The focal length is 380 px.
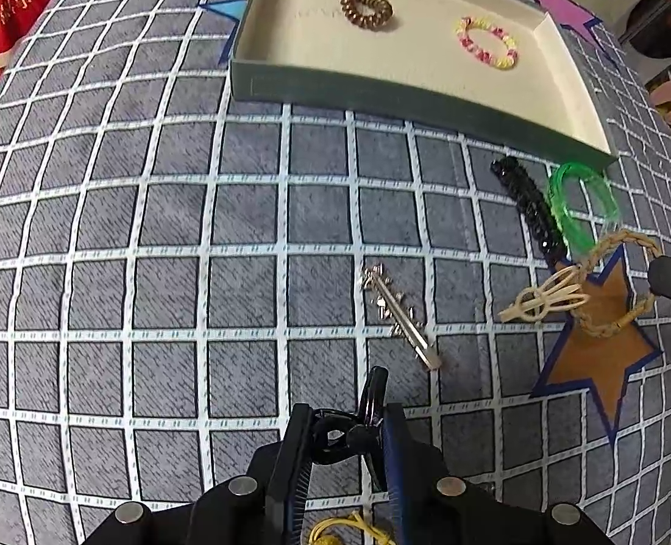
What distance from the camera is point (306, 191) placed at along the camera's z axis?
0.205 meters

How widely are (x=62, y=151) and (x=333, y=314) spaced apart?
0.199 m

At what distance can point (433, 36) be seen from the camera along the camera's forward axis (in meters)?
0.266

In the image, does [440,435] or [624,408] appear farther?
[624,408]

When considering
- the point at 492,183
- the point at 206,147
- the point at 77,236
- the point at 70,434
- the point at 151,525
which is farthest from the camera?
the point at 492,183

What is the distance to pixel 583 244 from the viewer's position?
23.1 cm

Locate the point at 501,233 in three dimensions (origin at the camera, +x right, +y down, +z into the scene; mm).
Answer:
(105, -27, 222)

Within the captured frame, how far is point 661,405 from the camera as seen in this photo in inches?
8.57

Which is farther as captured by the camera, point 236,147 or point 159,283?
point 236,147

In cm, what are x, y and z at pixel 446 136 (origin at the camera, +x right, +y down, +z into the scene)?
(7.4, -9.4, 23.6)

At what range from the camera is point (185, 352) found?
168mm

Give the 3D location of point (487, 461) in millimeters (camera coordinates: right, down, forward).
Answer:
(86, 104, 179)

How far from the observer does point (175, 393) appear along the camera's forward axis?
0.531 feet

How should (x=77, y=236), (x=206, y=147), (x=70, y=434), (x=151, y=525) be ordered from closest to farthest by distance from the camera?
(x=151, y=525) < (x=70, y=434) < (x=77, y=236) < (x=206, y=147)

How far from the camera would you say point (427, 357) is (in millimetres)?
185

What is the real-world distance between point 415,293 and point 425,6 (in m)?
0.280

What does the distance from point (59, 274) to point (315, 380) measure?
0.152m

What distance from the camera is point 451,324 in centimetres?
19.8

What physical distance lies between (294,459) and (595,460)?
9.37 inches

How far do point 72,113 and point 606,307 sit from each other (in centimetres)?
40.4

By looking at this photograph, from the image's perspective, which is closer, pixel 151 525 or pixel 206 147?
pixel 151 525

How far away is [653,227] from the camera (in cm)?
27.1

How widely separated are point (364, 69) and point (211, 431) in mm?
244
